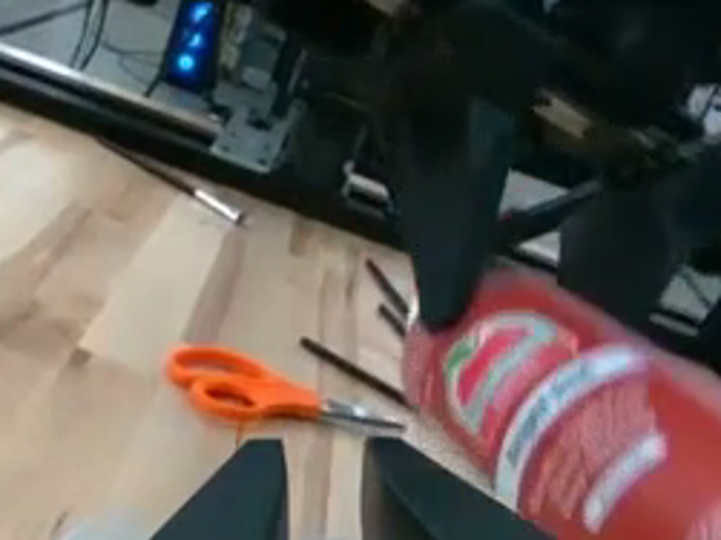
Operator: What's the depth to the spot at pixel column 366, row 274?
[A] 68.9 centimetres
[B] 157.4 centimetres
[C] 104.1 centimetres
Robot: A
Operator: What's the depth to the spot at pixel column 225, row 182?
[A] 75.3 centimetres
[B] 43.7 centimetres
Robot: A
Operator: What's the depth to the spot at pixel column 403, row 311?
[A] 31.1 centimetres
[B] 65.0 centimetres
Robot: B
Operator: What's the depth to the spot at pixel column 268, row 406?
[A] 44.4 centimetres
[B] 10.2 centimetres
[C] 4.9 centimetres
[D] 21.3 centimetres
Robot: A
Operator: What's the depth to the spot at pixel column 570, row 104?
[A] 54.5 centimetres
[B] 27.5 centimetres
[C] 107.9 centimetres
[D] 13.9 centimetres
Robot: B
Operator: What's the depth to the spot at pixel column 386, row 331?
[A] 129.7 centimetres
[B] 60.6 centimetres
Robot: B
